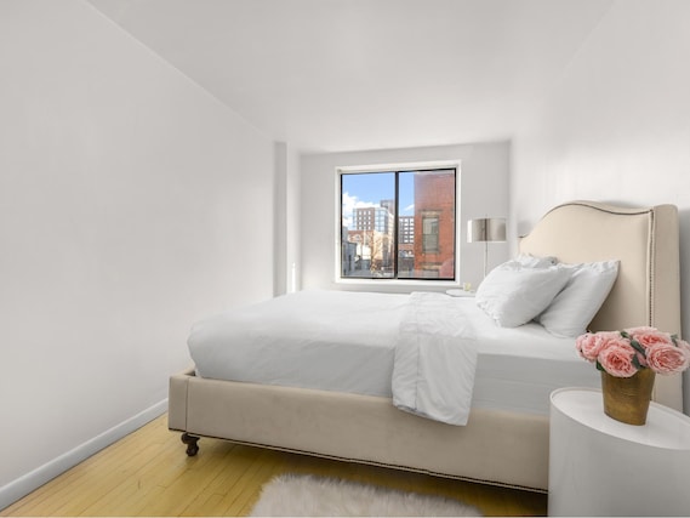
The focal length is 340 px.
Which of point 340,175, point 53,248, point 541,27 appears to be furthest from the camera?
point 340,175

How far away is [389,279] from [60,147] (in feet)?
13.1

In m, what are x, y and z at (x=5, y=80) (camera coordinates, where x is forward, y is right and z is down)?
(1.53, -1.55, -0.81)

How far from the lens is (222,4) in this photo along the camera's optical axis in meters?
1.88

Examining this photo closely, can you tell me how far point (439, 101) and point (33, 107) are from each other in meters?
2.90

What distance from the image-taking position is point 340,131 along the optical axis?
393 cm

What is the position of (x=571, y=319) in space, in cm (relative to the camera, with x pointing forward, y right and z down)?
(164, 108, 29)

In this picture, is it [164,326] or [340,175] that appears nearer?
[164,326]

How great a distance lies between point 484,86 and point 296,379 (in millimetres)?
2749

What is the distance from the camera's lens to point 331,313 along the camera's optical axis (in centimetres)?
224

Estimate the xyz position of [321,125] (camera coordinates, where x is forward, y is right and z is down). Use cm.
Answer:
(374, -26, -146)

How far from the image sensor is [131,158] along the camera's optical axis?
2207 mm

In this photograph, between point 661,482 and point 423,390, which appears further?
point 423,390

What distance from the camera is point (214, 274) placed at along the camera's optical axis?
10.1 ft

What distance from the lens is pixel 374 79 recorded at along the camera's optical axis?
2.73 metres

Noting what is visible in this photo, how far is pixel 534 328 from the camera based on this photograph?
1.79 meters

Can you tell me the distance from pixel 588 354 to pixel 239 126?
3.46m

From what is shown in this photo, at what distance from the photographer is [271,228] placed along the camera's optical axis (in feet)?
13.9

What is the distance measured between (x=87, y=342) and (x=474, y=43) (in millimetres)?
3010

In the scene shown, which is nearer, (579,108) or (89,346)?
(89,346)

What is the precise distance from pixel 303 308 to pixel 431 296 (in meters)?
1.12

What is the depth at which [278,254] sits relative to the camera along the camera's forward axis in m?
4.34

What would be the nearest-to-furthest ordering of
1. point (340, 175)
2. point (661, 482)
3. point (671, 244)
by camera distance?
point (661, 482), point (671, 244), point (340, 175)
